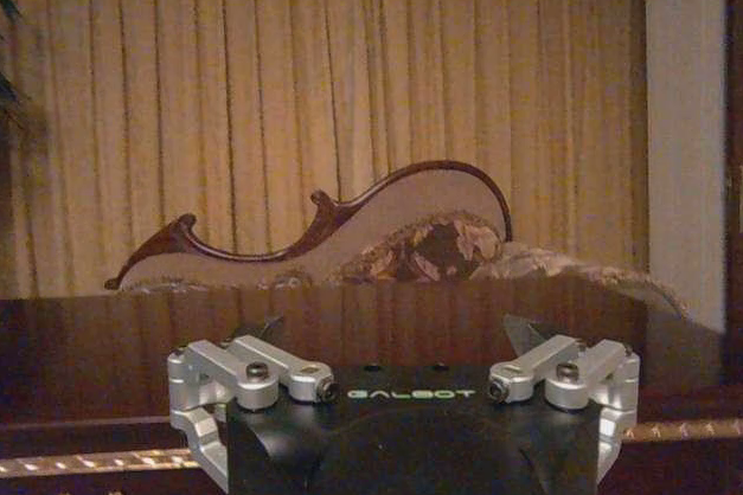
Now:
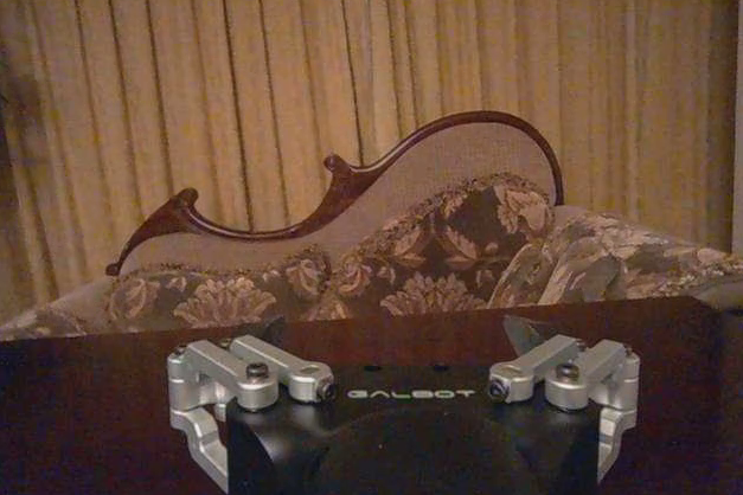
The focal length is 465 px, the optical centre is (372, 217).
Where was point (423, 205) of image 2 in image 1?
[395, 234]
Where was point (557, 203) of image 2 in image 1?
[507, 238]
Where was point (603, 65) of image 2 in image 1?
[547, 129]
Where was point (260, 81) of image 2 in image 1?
[253, 125]
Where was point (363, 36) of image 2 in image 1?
[346, 92]
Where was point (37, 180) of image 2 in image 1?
[34, 203]
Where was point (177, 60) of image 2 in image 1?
[179, 103]
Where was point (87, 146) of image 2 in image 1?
[87, 174]
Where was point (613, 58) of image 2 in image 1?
[554, 124]
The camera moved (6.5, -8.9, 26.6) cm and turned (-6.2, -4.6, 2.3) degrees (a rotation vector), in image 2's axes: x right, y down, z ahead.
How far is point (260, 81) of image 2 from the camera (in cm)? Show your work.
In image 1: (253, 125)
Lens distortion: small
Corrected for the turn = (253, 125) rotated by (6.2, 4.6, -2.3) degrees = (285, 78)
Disparity in x = 285 - 260 = 25 px
Pixels from centre = 285 - 372 = -87 px
Depth = (focal length × move right - pixels from centre × move ahead) / disparity = (465 × 6.5 - (-87) × 26.6) / 25 = (3022.5 - (-2314.2)) / 25 = 5336.7 / 25 = 213.5 cm
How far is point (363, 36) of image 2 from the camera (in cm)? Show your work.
In image 1: (346, 92)
Lens distortion: small
Corrected for the turn = (346, 92) rotated by (6.2, 4.6, -2.3) degrees = (377, 37)
Disparity in x = 377 - 363 = 14 px
Pixels from centre = 377 - 372 = 5 px
Depth = (focal length × move right - pixels from centre × move ahead) / disparity = (465 × 6.5 - 5 × 26.6) / 14 = (3022.5 - 133) / 14 = 2889.5 / 14 = 206.4 cm
